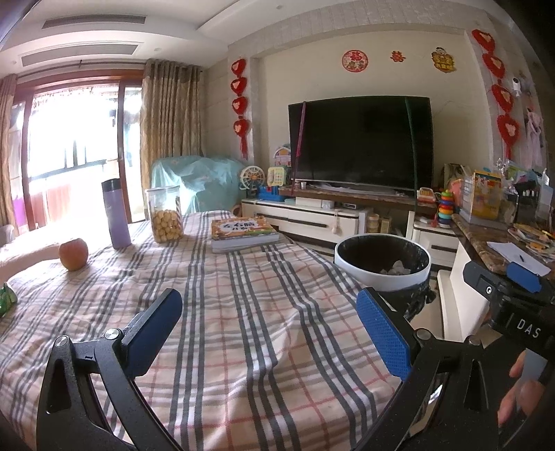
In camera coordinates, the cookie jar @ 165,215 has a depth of 531 mm.
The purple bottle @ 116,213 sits 484 mm from the camera.
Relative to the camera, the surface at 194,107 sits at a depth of 2513 mm.
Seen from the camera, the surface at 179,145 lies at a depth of 2516 mm.
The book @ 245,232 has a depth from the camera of 522 mm.
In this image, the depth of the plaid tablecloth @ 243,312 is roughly 275 mm.
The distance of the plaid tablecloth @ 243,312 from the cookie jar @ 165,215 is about 382 mm.
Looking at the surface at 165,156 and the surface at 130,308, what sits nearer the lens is the surface at 130,308.
